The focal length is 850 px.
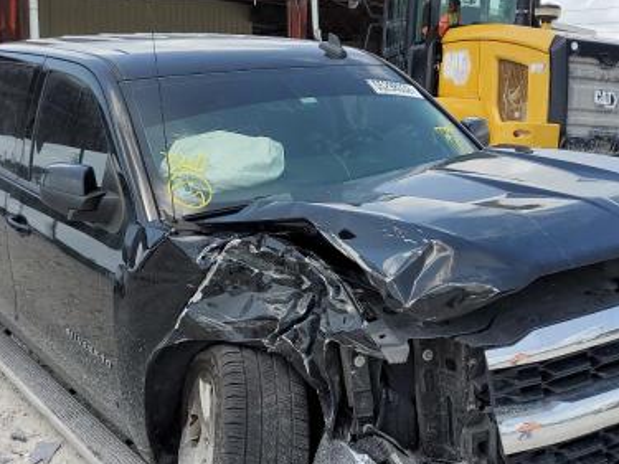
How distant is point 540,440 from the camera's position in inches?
89.7

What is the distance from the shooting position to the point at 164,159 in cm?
329

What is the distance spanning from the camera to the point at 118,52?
3.84 meters

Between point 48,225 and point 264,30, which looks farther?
point 264,30

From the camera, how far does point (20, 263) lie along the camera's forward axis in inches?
164

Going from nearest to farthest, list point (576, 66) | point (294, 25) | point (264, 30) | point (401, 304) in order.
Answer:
point (401, 304)
point (576, 66)
point (294, 25)
point (264, 30)

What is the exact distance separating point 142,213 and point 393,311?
1146 millimetres

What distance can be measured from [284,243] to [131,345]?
802 millimetres

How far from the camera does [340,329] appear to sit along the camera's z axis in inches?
96.6

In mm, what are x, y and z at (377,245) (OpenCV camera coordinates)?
(198, 39, 2479)

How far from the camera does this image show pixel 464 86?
975 centimetres

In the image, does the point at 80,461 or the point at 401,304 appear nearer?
the point at 401,304

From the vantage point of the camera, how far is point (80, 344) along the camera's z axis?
3.64 meters

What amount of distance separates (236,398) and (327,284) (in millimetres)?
474

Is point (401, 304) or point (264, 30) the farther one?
point (264, 30)

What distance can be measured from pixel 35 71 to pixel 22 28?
37.3 ft

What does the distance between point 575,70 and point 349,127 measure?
6.34 meters

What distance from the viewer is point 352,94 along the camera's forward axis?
396 cm

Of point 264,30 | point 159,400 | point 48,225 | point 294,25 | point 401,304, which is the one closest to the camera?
point 401,304

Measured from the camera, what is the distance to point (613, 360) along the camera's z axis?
2.45 meters

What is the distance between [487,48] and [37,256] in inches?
266

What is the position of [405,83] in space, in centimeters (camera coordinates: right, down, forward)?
(49, -76, 439)

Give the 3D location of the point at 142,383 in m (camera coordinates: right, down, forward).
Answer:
(-0.60, 0.55, 3.09)
